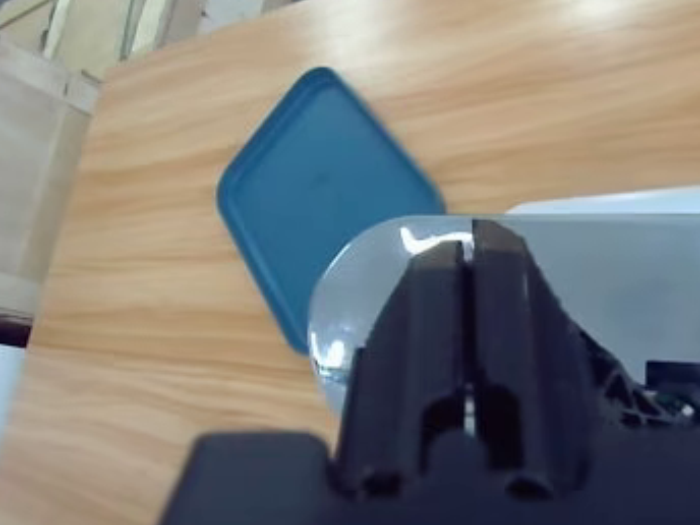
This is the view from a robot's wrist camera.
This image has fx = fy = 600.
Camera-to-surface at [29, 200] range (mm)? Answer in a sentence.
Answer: In this image, the depth of the surface at [29, 200] is roughly 1063 millimetres.
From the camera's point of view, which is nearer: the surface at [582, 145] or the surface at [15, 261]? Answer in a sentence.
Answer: From the camera's viewpoint, the closer of the surface at [582, 145] and the surface at [15, 261] is the surface at [582, 145].
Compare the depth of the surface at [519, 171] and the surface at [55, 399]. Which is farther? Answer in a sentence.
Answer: For the surface at [519, 171] versus the surface at [55, 399], the deeper object is the surface at [55, 399].
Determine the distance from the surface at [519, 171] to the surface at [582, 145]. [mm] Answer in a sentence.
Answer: The distance of the surface at [519, 171] from the surface at [582, 145] is about 46 millimetres.
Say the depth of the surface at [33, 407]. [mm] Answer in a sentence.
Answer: The surface at [33, 407] appears at a camera distance of 731 millimetres.
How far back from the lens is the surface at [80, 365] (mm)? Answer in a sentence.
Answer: The surface at [80, 365] appears at a camera distance of 696 millimetres.
